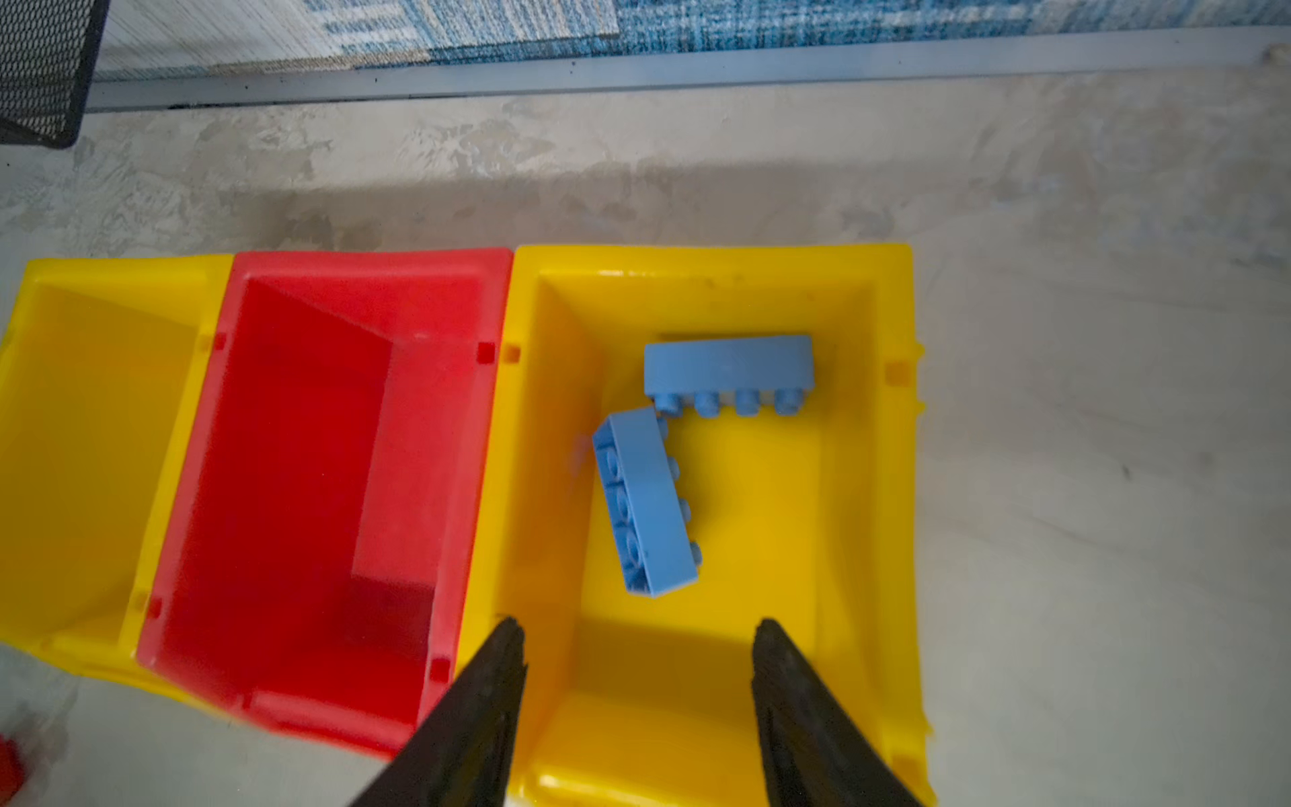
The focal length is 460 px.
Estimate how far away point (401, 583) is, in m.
0.22
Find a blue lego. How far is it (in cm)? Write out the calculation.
Location: (746, 374)
Edges: (645, 383), (813, 373)
Size in the image = sqrt((813 - 645)^2 + (383 - 373)^2) = 168 px
True size ≈ 6.2 cm
Depth = focal length * true size / size in the image = 460 * 6.2 / 168 = 17.0 cm
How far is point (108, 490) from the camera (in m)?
0.23
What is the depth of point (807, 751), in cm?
6.7
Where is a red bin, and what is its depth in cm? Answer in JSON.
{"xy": [302, 623], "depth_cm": 20.1}
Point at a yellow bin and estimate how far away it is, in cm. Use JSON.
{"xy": [639, 727], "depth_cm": 17.0}
